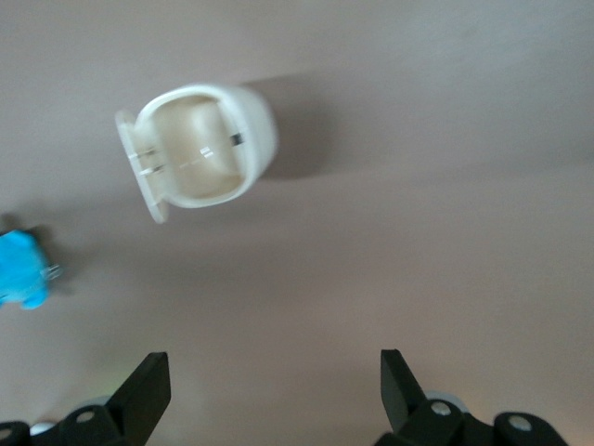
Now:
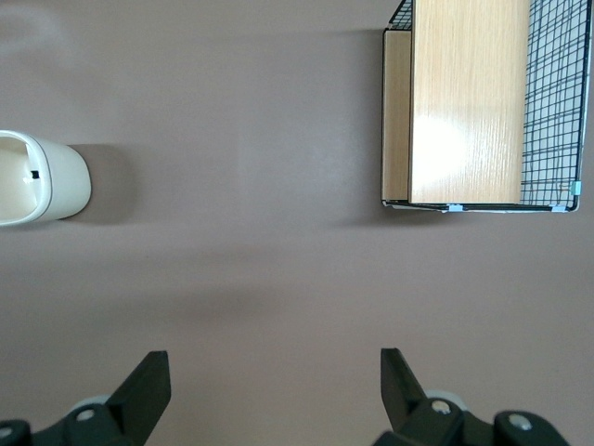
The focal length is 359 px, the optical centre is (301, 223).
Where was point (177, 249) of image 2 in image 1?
[386, 197]
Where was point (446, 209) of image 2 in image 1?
out of view
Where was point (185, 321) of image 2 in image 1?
[396, 276]
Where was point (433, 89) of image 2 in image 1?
out of view
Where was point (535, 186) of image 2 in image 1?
out of view
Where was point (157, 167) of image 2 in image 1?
[356, 95]
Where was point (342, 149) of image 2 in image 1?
out of view
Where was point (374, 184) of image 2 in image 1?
out of view
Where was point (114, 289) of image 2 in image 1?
[314, 246]
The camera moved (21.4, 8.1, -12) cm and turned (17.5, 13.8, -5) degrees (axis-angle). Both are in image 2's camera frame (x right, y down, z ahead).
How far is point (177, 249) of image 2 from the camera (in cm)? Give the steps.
In image 1: (386, 197)
Lens distortion: small
Without the rotation = (386, 197) rotated by (-17.5, -13.8, 5) degrees = (296, 312)
Parallax in x = 296 − 177 = 119 px
Pixels from centre = 296 − 301 = -5 px
Depth = (focal length × move right − pixels from centre × move ahead) / parallax = (359 × 21.4 − (-5) × (-12)) / 119 = (7682.6 − 60) / 119 = 7622.6 / 119 = 64.1 cm
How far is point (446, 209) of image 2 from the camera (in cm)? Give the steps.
In image 1: out of view, so can't triangulate
Estimated depth ≈ 40.2 cm
